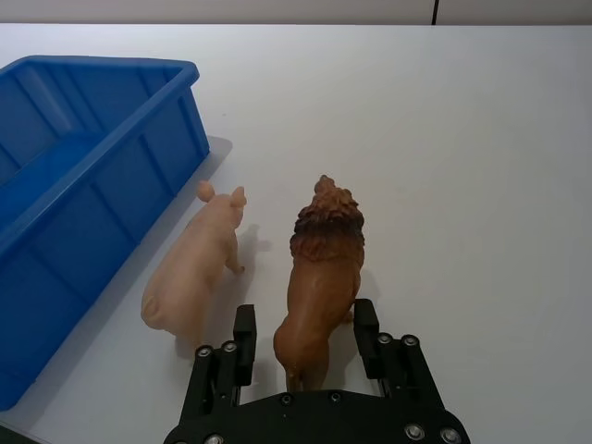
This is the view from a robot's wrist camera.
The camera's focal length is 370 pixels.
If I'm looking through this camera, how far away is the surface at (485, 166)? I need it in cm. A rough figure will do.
It's roughly 26cm from the lens.
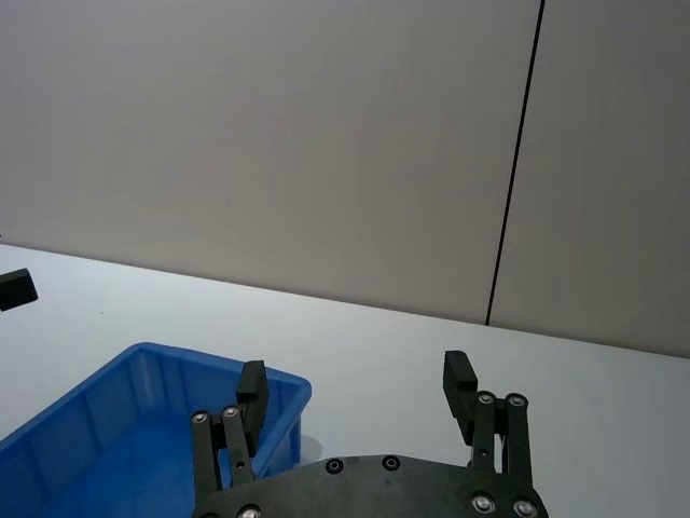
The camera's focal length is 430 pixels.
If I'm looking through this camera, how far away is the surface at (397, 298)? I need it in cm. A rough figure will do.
It's roughly 60cm from the lens.
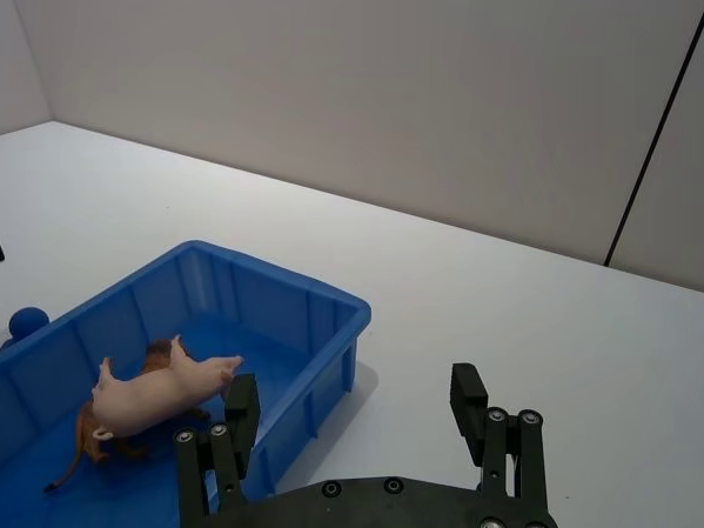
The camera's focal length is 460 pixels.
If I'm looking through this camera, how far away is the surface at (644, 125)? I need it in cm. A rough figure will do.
It's roughly 42cm from the lens.
